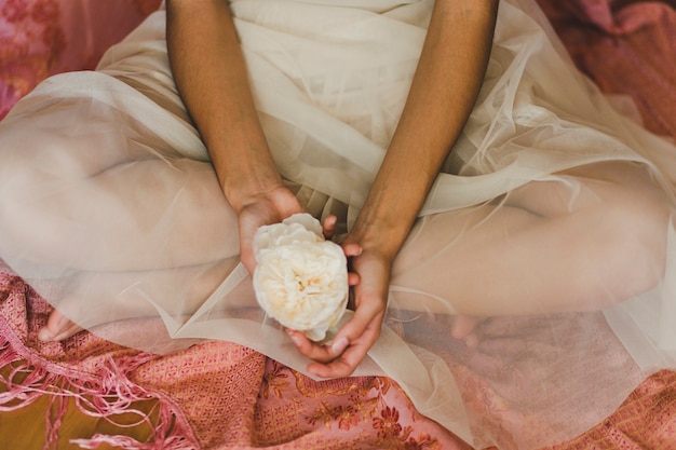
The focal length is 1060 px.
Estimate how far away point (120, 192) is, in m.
1.09
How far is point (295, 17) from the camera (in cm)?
124.9
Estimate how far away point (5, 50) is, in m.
1.41
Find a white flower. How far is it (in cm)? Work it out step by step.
Position in the image: (300, 275)
Endpoints: (282, 222), (323, 338)
Apparent size = sqrt((323 - 282)**2 + (338 - 222)**2) = 123 px
Physical size ~ 11.0 cm
Distance = focal length * physical size / apparent size = 1060 * 11.0 / 123 = 94.8 cm
